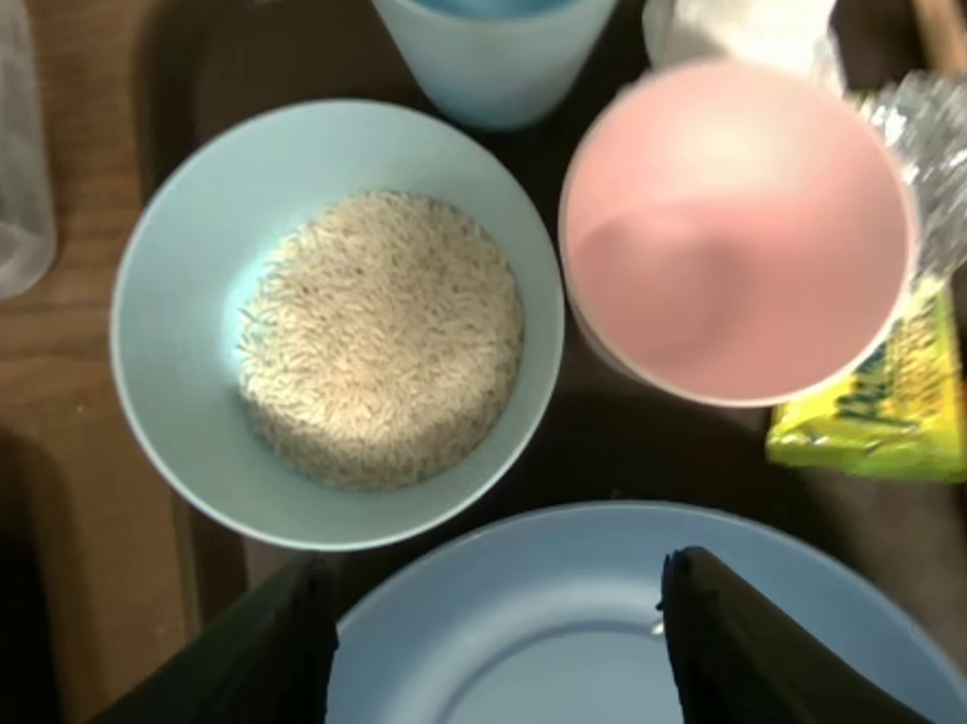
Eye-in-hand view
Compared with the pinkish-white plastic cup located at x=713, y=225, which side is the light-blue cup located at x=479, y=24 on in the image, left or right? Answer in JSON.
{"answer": "left"}

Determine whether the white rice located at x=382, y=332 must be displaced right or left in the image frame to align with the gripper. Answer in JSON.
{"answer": "right"}

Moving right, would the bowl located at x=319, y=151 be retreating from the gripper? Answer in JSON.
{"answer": false}

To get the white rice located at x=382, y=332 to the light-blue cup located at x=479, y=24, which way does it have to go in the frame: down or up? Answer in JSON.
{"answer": "up"}

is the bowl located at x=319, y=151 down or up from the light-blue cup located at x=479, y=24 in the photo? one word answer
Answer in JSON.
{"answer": "down"}

